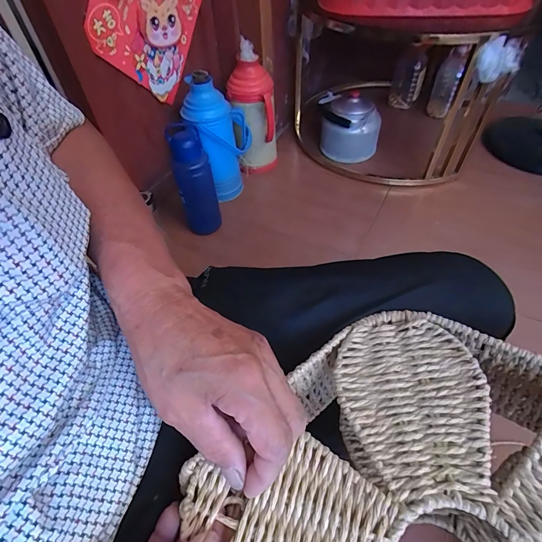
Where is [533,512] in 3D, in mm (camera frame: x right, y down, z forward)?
(160, 147, 209)

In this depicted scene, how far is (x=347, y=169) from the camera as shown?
1.247 meters

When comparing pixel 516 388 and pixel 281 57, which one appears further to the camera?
pixel 281 57

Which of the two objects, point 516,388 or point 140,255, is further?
point 516,388

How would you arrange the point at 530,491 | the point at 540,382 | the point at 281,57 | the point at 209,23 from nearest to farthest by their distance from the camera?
the point at 530,491, the point at 540,382, the point at 209,23, the point at 281,57

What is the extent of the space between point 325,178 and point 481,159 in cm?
58.9

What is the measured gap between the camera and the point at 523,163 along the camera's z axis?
1.269 m

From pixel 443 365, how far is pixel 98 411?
0.266 metres

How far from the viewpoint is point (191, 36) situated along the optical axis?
1.016 m

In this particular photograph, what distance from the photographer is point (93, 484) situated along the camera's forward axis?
0.227 meters

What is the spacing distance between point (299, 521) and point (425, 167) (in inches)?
52.30

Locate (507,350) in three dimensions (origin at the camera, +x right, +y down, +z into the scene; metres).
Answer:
(0.190, 0.064, 0.276)

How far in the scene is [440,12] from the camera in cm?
93.2

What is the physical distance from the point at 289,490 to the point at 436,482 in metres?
0.099

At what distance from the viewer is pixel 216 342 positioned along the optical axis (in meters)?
0.221

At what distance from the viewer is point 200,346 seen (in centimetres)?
21.6

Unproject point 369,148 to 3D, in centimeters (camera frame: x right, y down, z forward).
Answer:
(36.6, -45.4, 127.3)

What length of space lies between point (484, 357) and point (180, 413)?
0.257 metres

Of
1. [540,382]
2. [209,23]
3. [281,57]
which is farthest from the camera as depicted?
[281,57]

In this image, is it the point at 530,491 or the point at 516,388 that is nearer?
the point at 530,491

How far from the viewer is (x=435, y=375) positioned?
0.896ft

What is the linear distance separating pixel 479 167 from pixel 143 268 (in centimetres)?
135.5

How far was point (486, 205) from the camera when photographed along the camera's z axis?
1.146m
